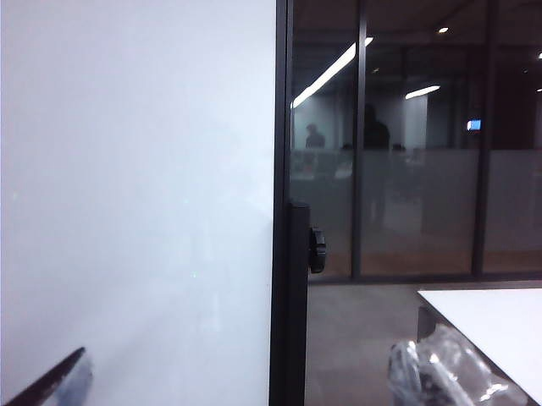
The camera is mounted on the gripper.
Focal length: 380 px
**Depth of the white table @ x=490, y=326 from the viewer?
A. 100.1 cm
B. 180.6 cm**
A.

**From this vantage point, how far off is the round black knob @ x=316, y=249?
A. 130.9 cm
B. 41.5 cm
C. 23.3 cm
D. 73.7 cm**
B.

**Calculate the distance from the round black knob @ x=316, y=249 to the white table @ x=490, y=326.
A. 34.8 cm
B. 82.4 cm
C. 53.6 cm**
B.

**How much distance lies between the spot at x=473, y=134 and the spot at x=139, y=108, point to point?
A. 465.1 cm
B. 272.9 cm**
B.

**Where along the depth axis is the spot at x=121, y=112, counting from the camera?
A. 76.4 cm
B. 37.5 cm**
B.

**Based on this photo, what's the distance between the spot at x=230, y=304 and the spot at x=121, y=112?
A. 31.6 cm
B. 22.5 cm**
B.

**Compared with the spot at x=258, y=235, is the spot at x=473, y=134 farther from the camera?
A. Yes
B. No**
A.

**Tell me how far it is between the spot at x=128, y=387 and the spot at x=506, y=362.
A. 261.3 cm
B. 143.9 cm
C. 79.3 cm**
C.

